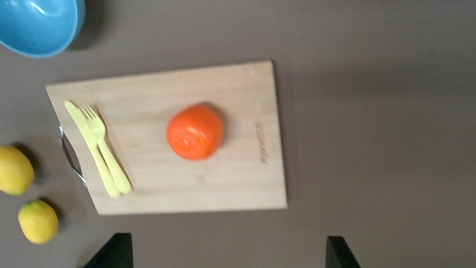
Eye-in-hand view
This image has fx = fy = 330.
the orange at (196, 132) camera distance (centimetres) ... 42
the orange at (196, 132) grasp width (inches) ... 3
